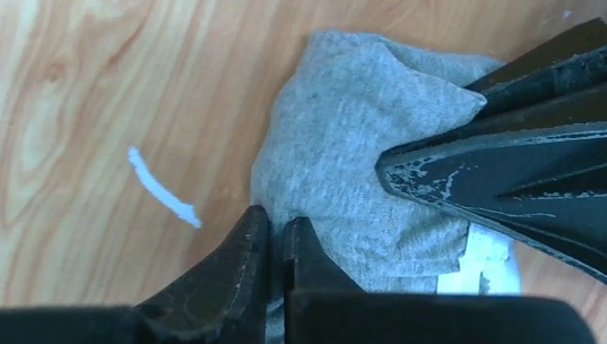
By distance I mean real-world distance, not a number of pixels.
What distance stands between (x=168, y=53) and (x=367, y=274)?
0.094 meters

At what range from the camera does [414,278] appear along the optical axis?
6.85 inches

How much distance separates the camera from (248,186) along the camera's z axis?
156mm

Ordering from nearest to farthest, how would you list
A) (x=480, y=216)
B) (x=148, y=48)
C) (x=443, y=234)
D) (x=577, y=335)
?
(x=577, y=335) < (x=148, y=48) < (x=480, y=216) < (x=443, y=234)

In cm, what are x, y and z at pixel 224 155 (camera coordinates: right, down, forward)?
(-2.4, -0.5, 14.9)

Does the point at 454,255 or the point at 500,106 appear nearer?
the point at 500,106

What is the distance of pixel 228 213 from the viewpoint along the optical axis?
157 millimetres

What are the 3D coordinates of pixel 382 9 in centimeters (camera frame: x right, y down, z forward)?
(2.5, -5.1, 15.2)

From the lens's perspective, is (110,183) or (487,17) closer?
(110,183)

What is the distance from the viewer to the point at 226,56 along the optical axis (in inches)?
5.40

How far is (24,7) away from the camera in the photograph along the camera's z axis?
11.3 cm

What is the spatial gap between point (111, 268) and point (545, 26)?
0.176 m

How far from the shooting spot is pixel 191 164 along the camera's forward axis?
0.477ft

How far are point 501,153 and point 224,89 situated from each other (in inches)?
3.15

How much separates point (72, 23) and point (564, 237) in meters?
0.150

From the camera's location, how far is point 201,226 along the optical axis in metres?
0.155

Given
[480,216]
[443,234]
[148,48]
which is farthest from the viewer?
[443,234]

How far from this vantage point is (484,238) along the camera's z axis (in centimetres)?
17.7

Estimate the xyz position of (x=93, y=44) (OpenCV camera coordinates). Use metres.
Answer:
(-0.054, -0.032, 0.122)

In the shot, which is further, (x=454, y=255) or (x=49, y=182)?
(x=454, y=255)

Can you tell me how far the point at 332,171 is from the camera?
14.5 centimetres

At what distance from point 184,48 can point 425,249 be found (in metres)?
0.103
